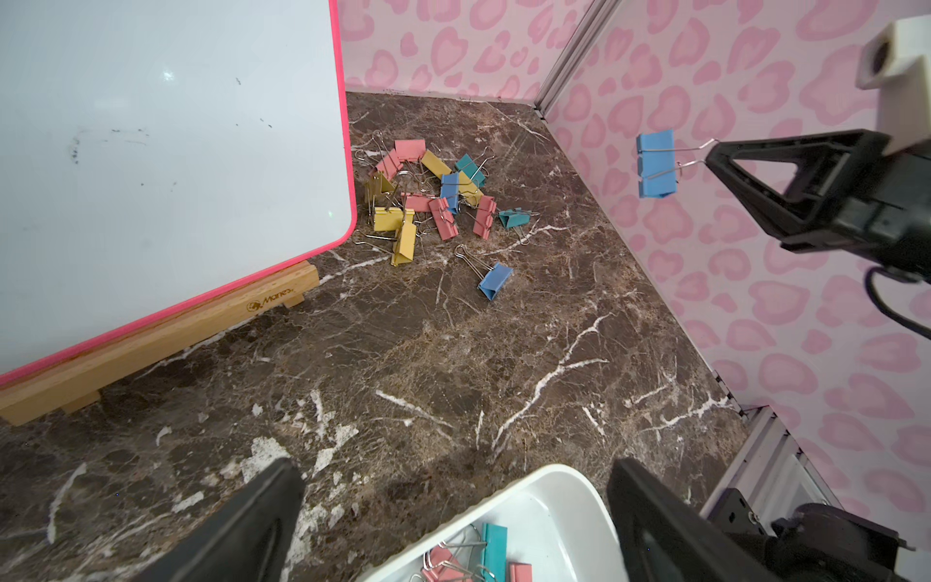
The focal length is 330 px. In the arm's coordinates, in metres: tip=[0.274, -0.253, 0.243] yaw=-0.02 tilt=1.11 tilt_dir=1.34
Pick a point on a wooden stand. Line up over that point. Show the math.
Wooden stand: pixel (211, 316)
Spot straight below the gripper: (349, 507)
Gap right in the image ≈ -0.125 m
Gap up in the image ≈ 0.107 m
Image right, in the arm's axes = (cos(yaw), sin(yaw)) = (cos(-0.02), sin(-0.02)) = (1.000, -0.020)
Image up, in the arm's axes = (-sin(yaw), cos(yaw)) = (0.020, 1.000)
Move = gap right × image right + gap up × image up = -0.125 × (1.000, -0.020) + 0.107 × (0.020, 1.000) = (-0.123, 0.110) m
Target = tip + move = (0.274, -0.253) + (-0.123, 0.110) = (0.151, -0.143) m
Length of the move = √((-0.123)² + 0.110²) = 0.165 m
Already lined up (within 0.02 m)? 0.165 ≥ 0.02, so no
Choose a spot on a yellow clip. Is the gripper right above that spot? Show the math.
Yellow clip: pixel (434, 164)
Spot straight below the gripper: (349, 507)
Gap right in the image ≈ 0.046 m
Gap up in the image ≈ 0.399 m
Image right, in the arm's axes = (cos(yaw), sin(yaw)) = (cos(-0.02), sin(-0.02)) = (1.000, -0.020)
Image up, in the arm's axes = (-sin(yaw), cos(yaw)) = (0.020, 1.000)
Move = gap right × image right + gap up × image up = 0.046 × (1.000, -0.020) + 0.399 × (0.020, 1.000) = (0.054, 0.398) m
Target = tip + move = (0.274, -0.253) + (0.054, 0.398) = (0.328, 0.145) m
Length of the move = √(0.054² + 0.398²) = 0.402 m
Lined up (within 0.02 m)? 0.402 ≥ 0.02, so no
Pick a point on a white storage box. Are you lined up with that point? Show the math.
White storage box: pixel (551, 512)
Spot straight below the gripper: (349, 507)
Gap right in the image ≈ 0.195 m
Gap up in the image ≈ -0.002 m
Image right, in the arm's axes = (cos(yaw), sin(yaw)) = (cos(-0.02), sin(-0.02)) = (1.000, -0.020)
Image up, in the arm's axes = (-sin(yaw), cos(yaw)) = (0.020, 1.000)
Move = gap right × image right + gap up × image up = 0.195 × (1.000, -0.020) + (-0.002) × (0.020, 1.000) = (0.195, -0.006) m
Target = tip + move = (0.274, -0.253) + (0.195, -0.006) = (0.469, -0.259) m
Length of the move = √(0.195² + (-0.006)²) = 0.195 m
Lined up (within 0.02 m)? 0.195 ≥ 0.02, so no
